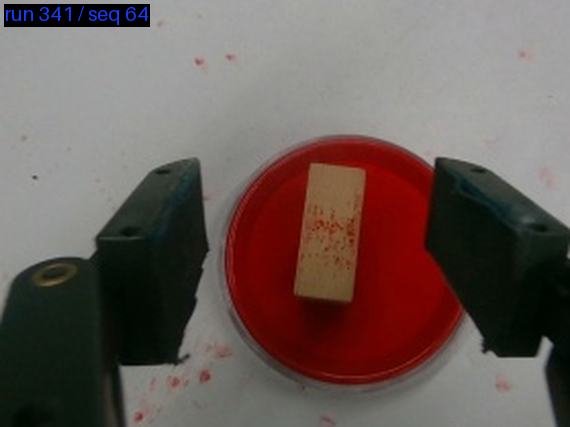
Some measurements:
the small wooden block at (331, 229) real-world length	3 centimetres
